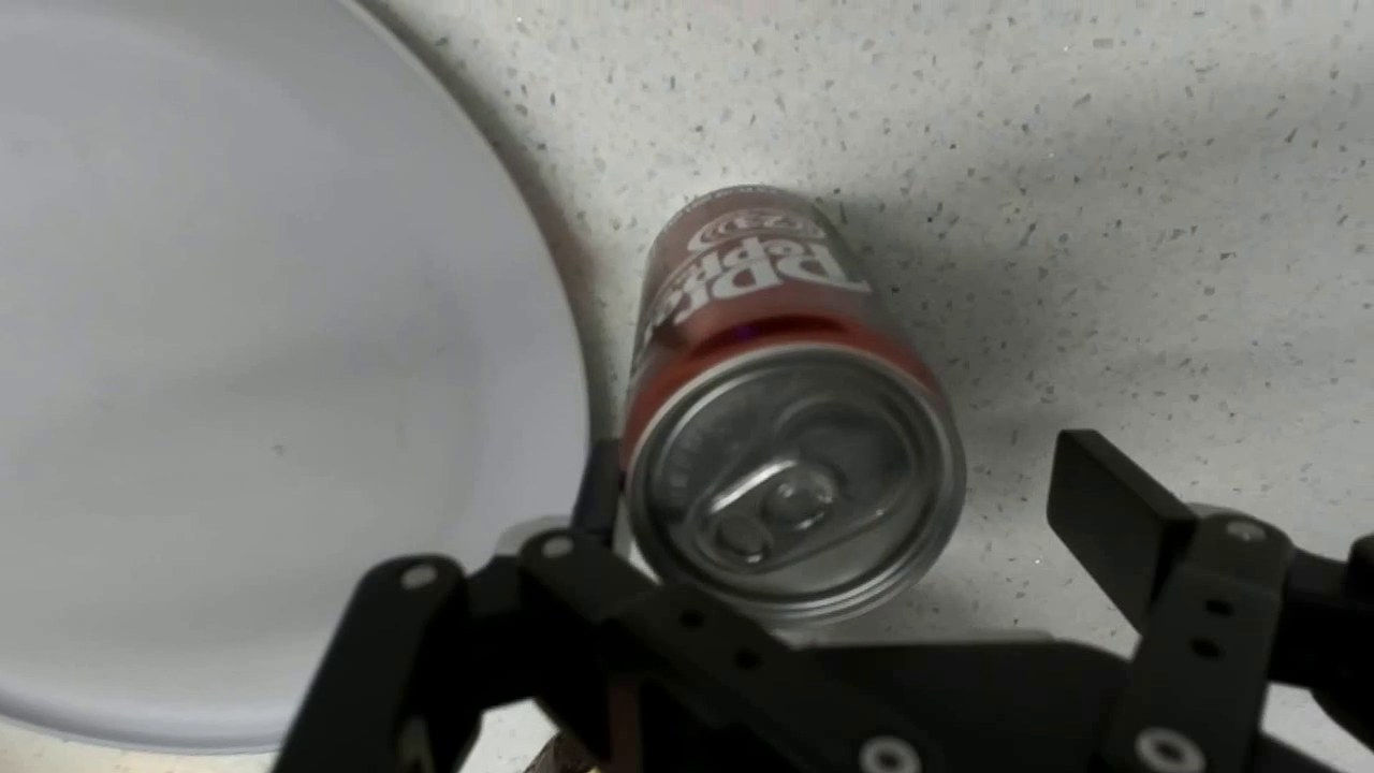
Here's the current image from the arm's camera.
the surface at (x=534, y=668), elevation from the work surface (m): 0.123
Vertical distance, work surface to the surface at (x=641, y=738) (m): 0.140
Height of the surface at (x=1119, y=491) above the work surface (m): 0.098
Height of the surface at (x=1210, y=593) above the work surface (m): 0.138
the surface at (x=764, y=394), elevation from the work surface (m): 0.104
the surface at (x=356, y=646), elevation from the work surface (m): 0.138
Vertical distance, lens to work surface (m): 0.208
